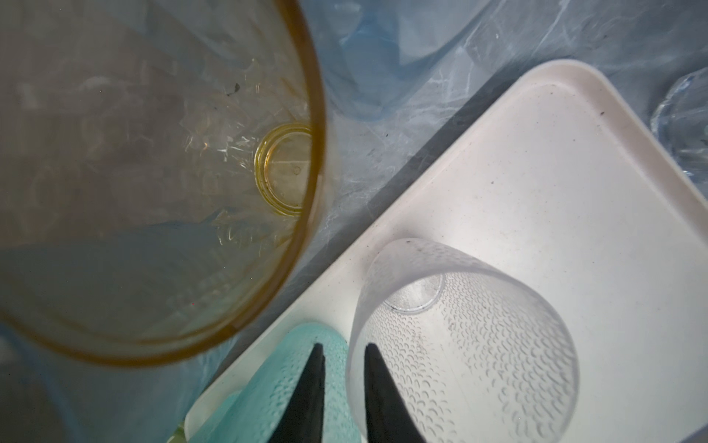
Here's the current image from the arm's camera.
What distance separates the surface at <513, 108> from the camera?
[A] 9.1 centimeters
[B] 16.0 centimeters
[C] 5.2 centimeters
B
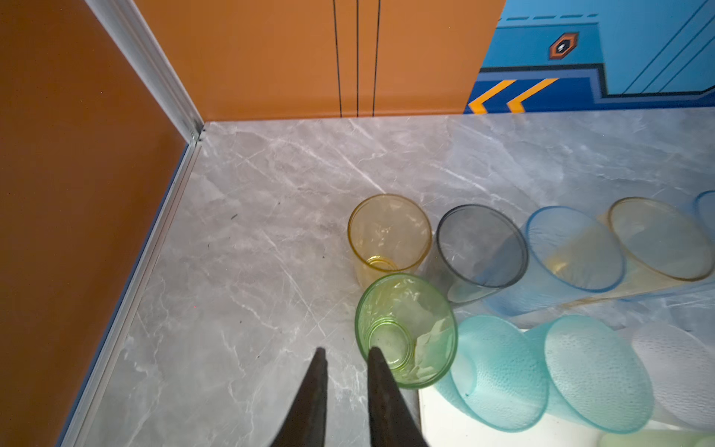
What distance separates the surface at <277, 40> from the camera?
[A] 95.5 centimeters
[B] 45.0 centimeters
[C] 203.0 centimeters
B
